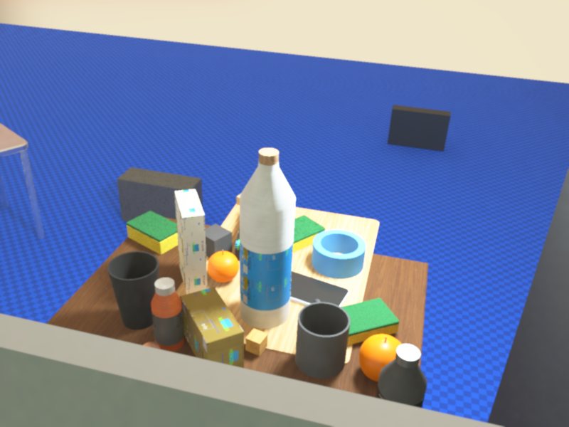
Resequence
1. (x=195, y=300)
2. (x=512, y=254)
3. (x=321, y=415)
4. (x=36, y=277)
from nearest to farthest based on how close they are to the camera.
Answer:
(x=321, y=415)
(x=195, y=300)
(x=36, y=277)
(x=512, y=254)

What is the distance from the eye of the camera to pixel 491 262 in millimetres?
2528

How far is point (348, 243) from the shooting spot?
1.164 m

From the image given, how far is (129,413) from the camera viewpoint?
26.3 centimetres

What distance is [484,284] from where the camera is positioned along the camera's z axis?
7.837ft

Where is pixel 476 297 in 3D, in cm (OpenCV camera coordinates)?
(77.7, 34.2, 230.8)

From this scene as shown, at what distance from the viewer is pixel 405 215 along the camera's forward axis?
2861 mm

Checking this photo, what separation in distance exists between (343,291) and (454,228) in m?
1.860

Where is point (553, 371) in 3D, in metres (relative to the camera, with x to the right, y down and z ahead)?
(0.429, 0.252, 0.908)

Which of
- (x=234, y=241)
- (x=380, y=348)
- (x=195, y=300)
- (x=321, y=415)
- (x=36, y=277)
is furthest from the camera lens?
(x=36, y=277)

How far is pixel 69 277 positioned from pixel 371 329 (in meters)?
1.713

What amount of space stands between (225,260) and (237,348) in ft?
0.744

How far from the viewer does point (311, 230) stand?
120.6 cm

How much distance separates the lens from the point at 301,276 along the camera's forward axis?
3.598 feet

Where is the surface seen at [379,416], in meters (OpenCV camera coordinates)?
(0.040, 0.085, 0.237)

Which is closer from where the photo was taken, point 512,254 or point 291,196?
point 291,196

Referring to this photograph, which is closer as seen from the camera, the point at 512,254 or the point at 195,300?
the point at 195,300

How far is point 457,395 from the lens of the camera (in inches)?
73.21

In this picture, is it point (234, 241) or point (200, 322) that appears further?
point (234, 241)

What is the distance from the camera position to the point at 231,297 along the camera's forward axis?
1046 mm

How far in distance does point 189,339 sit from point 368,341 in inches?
11.38

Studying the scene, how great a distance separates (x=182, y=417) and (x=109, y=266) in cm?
71.5
